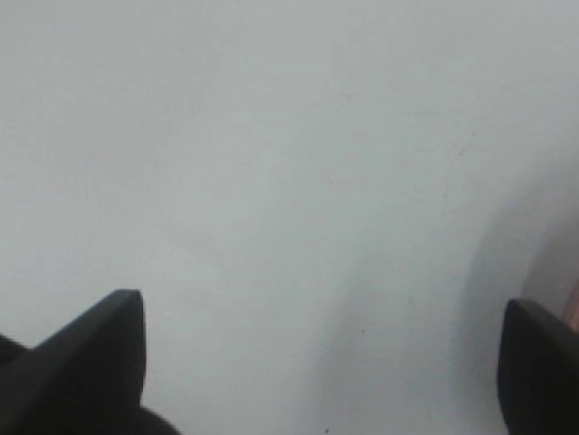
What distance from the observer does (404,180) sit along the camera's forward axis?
0.277 metres

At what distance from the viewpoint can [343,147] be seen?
28.0 cm

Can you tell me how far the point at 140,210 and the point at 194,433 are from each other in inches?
3.90

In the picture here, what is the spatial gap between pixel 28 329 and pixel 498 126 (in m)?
0.229

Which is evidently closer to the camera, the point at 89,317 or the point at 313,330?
the point at 89,317

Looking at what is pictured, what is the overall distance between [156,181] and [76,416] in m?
0.200

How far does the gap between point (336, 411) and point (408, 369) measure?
0.035 meters

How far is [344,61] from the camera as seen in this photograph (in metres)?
0.285

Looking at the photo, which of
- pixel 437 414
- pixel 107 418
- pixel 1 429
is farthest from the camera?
pixel 437 414

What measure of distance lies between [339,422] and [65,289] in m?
0.133

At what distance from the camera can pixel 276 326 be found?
0.896ft

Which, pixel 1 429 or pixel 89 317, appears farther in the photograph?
pixel 89 317

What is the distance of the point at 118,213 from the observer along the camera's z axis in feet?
0.931

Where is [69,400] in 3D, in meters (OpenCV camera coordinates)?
(-0.029, 0.024, 0.087)

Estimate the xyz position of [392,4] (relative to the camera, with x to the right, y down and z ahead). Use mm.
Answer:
(49, -103, 287)

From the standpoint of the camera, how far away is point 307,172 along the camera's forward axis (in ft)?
0.919

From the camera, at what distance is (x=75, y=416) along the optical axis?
0.294 feet

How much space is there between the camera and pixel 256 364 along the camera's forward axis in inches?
10.69

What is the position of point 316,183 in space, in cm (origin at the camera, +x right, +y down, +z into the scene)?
(1.2, -1.6, 27.9)

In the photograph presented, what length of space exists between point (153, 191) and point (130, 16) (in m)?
0.085

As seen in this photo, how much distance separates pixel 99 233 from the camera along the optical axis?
28.4 cm

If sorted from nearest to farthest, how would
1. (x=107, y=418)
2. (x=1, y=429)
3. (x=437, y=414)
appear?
(x=1, y=429) < (x=107, y=418) < (x=437, y=414)

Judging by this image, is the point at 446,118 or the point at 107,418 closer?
the point at 107,418
